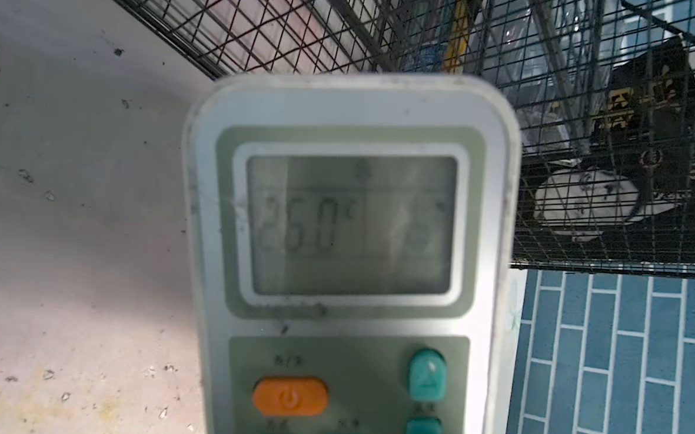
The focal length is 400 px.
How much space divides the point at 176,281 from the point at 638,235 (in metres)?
0.327

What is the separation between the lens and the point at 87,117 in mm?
167

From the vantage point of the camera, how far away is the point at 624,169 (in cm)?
31.8

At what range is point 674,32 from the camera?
0.946 feet

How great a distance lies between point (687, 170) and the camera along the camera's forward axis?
11.35 inches

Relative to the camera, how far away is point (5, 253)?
0.462 ft

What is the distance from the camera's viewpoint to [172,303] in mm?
187

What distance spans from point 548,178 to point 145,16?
309 mm

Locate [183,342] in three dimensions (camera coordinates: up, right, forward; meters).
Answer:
(-0.059, -0.082, 0.189)

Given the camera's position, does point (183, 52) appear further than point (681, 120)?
No

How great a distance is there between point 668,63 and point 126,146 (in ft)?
1.112

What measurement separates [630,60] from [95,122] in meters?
0.349

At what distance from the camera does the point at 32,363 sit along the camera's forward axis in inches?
5.63

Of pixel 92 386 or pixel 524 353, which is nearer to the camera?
pixel 92 386

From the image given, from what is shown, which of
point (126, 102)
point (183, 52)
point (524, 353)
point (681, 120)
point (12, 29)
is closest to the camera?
point (12, 29)

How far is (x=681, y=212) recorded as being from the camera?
0.290 metres

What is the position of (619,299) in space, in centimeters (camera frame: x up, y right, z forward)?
(-12.9, 44.5, 63.8)
